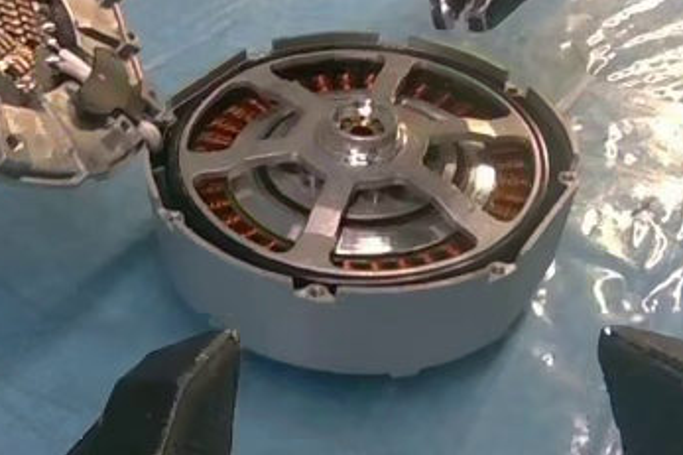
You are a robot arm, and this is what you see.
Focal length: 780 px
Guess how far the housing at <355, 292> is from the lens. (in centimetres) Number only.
13.8
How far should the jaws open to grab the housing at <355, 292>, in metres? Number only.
0.087
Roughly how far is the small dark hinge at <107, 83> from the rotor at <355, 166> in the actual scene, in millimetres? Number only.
55
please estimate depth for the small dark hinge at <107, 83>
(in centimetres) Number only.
16.1
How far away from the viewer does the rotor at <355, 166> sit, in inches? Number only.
6.3
